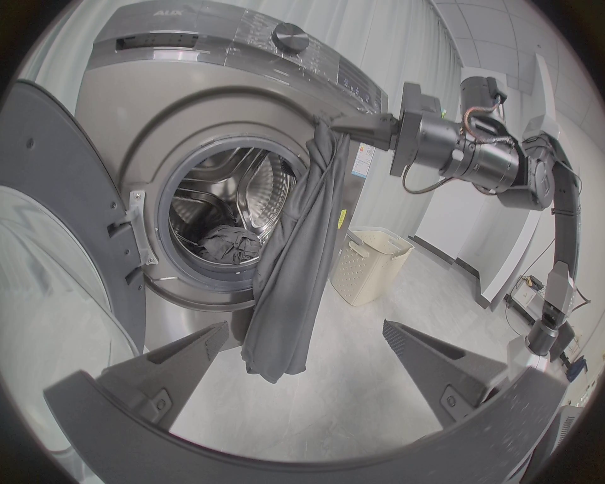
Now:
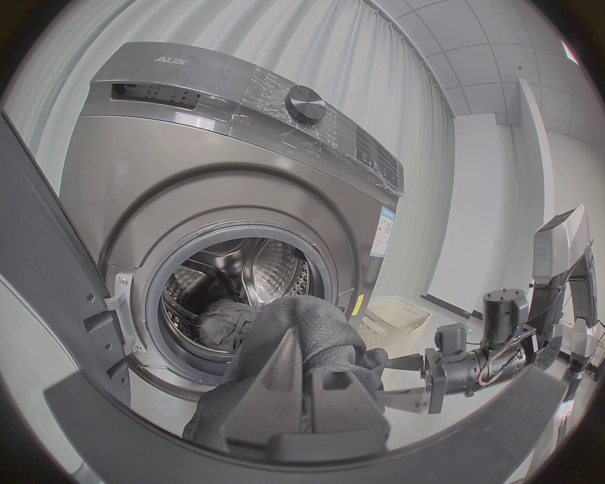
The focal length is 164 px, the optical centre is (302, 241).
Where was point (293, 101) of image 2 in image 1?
[279, 35]
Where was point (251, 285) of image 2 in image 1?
[246, 211]
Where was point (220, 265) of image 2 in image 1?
[217, 193]
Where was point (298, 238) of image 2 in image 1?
[285, 149]
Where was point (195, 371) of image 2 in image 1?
[203, 277]
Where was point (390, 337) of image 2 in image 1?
[373, 260]
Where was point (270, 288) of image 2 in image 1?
[263, 215]
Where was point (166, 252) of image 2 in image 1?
[175, 164]
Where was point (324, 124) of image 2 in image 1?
[307, 54]
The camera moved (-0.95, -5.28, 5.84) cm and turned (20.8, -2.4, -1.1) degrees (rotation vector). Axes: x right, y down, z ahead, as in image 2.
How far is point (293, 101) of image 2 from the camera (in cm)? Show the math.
Same point in image 1: (279, 35)
Lens distortion: too large to triangulate
Depth by eye ≈ 16.9 cm
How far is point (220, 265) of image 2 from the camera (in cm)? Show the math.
Same point in image 1: (217, 193)
Lens distortion: too large to triangulate
Depth by eye ≈ 47.0 cm
